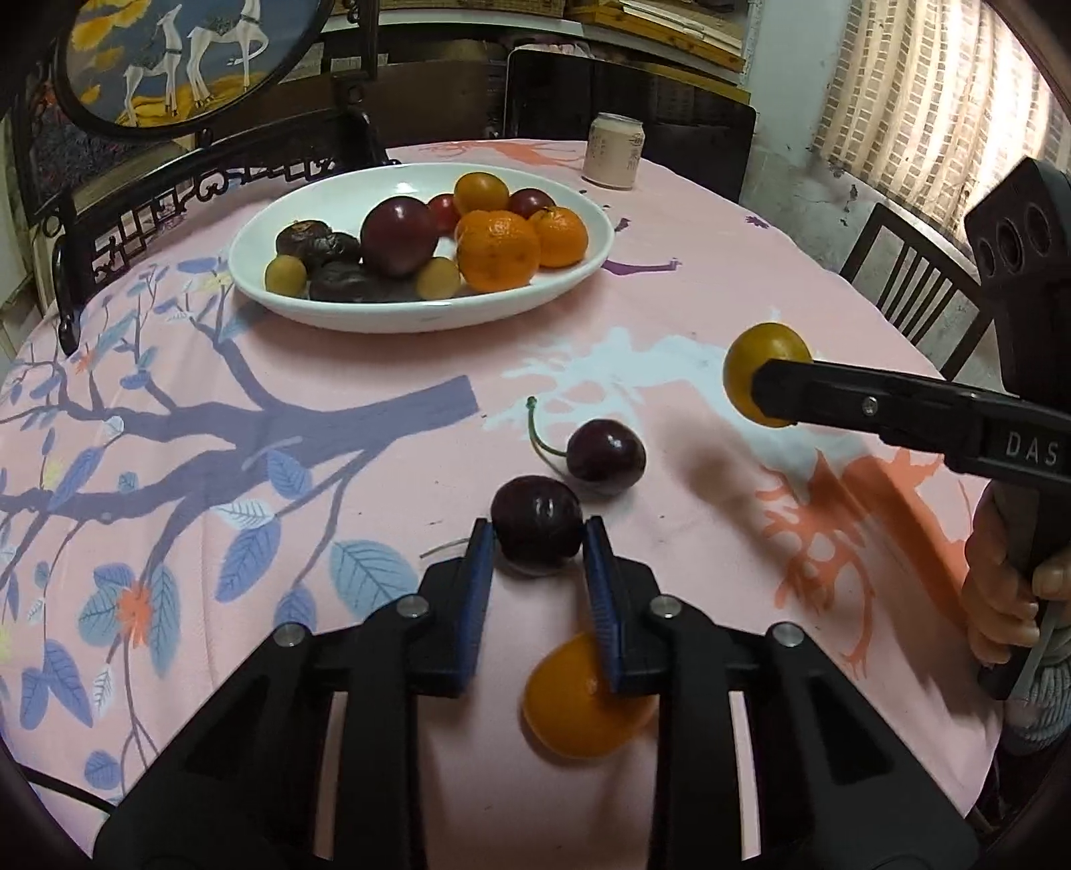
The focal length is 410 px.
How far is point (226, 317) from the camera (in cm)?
19.1
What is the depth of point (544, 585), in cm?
12.7
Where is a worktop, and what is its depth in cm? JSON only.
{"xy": [670, 302], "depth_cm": 25.2}
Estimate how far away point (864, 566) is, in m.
0.14
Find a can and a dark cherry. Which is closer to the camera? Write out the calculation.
Can: at (614, 151), depth ≈ 38.8 cm
Dark cherry: at (536, 519), depth ≈ 11.6 cm
Depths: 11.6 < 38.8
Closer: dark cherry
